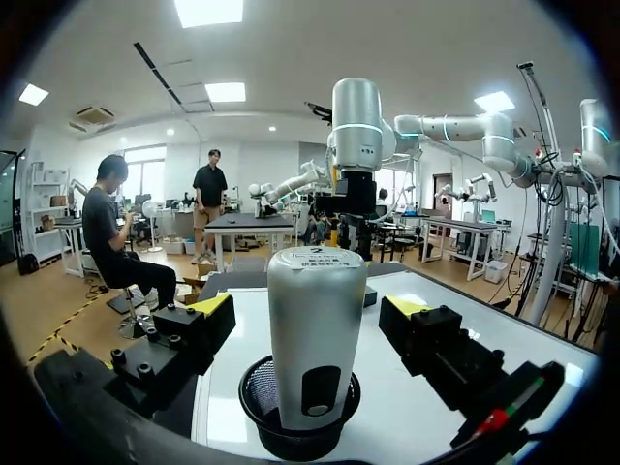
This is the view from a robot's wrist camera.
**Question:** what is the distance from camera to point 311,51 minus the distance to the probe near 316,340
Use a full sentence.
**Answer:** The extra depth of point 311,51 over the probe near 316,340 is 1.54 metres.

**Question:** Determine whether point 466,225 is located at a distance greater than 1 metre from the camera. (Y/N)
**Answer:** Y

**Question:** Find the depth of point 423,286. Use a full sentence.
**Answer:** The distance from the camera to point 423,286 comes out to 0.50 metres.

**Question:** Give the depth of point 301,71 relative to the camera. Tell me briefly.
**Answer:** Point 301,71 lies at roughly 2.05 metres from the camera.

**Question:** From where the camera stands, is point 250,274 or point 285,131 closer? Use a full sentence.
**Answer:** From the camera's viewpoint, the closer of point 250,274 and point 285,131 is point 250,274.

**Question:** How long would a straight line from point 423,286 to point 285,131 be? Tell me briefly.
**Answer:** Point 423,286 and point 285,131 are 4.55 metres apart.

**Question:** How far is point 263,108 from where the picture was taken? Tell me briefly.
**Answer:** From the lens, point 263,108 is about 3.18 metres away.

